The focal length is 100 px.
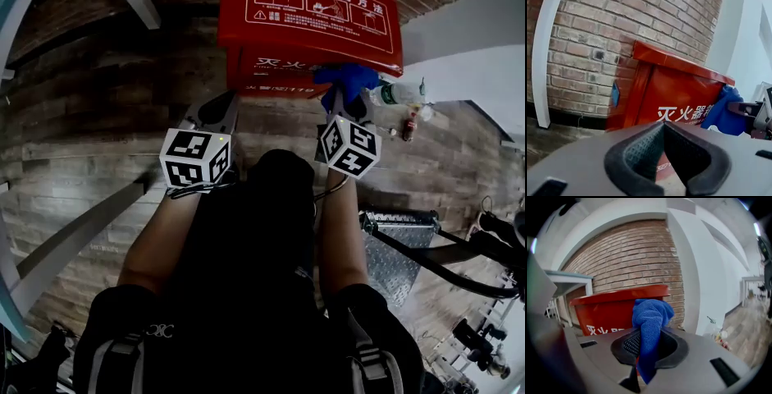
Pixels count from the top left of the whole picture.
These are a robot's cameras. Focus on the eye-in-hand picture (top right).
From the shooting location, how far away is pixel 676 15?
0.447 m

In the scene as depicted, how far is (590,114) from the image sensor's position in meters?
0.574

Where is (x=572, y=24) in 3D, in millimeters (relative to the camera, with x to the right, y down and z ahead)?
(-354, -294, 329)

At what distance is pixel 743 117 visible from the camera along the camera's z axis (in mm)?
221

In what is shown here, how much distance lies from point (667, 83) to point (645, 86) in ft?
0.136

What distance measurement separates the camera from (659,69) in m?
0.157

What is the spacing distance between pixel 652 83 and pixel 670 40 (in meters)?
0.472

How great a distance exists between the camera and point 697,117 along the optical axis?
282 millimetres

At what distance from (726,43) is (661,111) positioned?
690 mm

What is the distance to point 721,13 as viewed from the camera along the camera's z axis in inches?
19.74

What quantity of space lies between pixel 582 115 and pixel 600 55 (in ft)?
1.160

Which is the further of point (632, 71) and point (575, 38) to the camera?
point (575, 38)

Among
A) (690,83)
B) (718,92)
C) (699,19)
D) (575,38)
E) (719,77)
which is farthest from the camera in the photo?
(699,19)

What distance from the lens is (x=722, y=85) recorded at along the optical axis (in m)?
0.266

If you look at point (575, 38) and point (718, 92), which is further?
point (575, 38)

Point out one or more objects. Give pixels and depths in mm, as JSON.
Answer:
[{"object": "red box", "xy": [674, 97], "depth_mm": 202}]

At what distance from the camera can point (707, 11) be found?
480mm

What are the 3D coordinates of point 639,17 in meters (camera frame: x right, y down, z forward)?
(-0.061, -0.382, 0.402)
